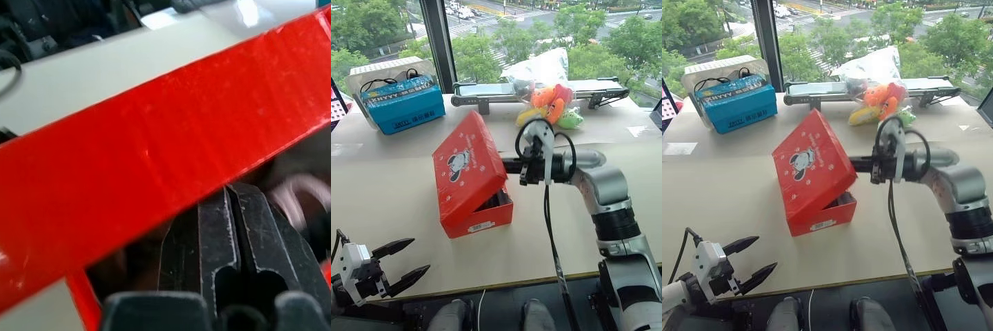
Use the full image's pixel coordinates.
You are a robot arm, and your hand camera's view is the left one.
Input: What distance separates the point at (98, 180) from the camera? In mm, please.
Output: Approx. 71 mm
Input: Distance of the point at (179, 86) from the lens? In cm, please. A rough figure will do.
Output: Approx. 8 cm
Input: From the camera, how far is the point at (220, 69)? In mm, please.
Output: Approx. 80 mm
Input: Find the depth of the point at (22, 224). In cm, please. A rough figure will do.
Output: Approx. 7 cm
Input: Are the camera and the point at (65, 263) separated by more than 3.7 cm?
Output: Yes
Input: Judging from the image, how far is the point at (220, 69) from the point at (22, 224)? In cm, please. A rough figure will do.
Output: Approx. 6 cm
